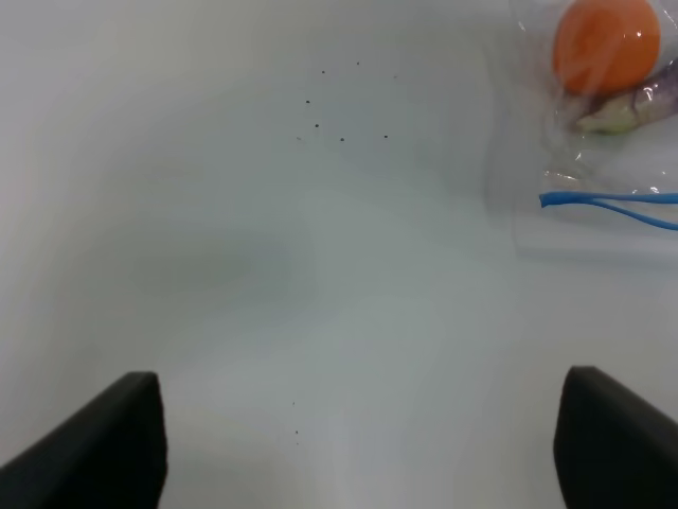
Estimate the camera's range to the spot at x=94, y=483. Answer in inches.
3.7 in.
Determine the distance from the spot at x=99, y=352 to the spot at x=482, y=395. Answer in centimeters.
21.8 cm.
